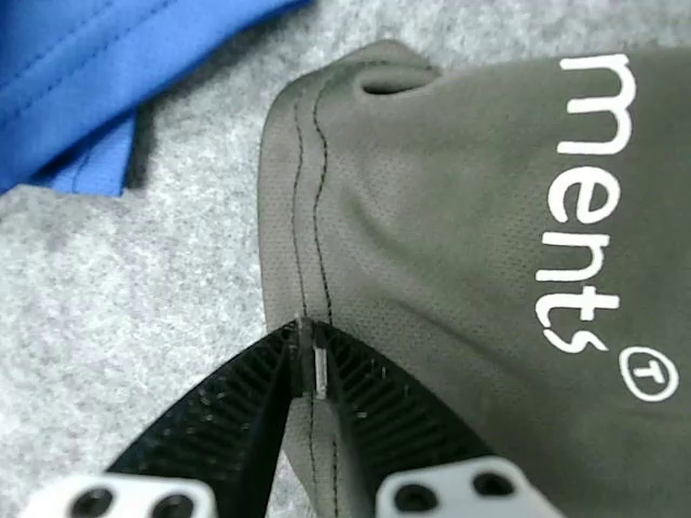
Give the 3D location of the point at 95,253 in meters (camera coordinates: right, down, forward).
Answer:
(-0.070, 0.000, 0.148)

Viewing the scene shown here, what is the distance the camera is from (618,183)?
0.435 feet

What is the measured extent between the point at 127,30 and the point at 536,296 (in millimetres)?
129

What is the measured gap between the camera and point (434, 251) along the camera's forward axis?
0.137 metres

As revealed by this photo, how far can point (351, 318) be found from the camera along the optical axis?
0.450 ft

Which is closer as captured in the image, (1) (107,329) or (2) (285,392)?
(2) (285,392)

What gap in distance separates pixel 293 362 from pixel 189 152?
2.71 inches

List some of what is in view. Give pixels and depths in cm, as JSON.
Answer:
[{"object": "dark olive printed cotton shirt", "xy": [452, 194], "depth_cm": 13.6}]

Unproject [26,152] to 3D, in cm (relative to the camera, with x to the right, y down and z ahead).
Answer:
(-8.1, -2.7, 13.2)

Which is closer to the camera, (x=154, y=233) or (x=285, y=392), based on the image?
(x=285, y=392)

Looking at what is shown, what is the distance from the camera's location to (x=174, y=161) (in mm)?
144

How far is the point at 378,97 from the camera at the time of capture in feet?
0.430

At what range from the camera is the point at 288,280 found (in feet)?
0.455

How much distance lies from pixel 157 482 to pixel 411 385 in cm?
5.1

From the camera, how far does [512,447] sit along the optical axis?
5.51 inches

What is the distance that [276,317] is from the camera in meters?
0.141

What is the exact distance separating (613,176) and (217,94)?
112mm
